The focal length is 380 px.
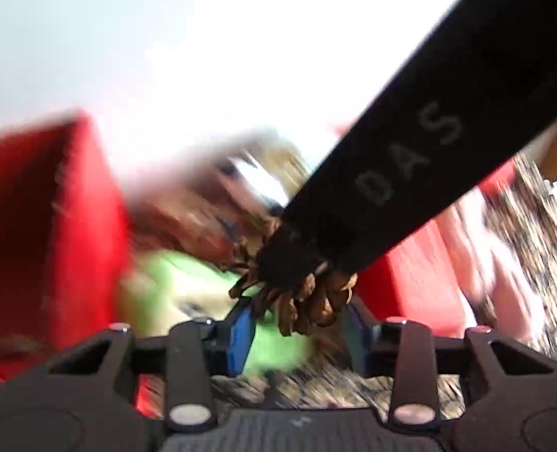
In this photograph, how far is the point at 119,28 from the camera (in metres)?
0.29

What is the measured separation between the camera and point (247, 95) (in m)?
0.39

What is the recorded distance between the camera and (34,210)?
362mm

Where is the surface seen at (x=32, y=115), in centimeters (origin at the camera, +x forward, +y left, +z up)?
(31.3, 25.1, 10.8)

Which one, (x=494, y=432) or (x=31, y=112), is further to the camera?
(x=31, y=112)

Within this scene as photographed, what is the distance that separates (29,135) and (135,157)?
0.12 meters

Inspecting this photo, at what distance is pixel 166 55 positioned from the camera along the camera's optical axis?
12.82 inches

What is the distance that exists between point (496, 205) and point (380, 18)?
24.8 cm

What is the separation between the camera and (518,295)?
29.9 cm

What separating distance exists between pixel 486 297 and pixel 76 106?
17.21 inches

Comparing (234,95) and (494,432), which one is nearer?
(494,432)

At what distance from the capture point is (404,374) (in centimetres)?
7.5

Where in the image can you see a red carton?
(410,274)

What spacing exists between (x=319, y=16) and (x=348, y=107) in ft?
0.41

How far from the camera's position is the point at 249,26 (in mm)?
330

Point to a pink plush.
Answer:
(488, 258)

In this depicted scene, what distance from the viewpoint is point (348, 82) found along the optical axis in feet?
1.36

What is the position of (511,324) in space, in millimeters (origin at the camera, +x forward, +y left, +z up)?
(294, -212, -93)

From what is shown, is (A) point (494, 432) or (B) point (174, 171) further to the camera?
(B) point (174, 171)
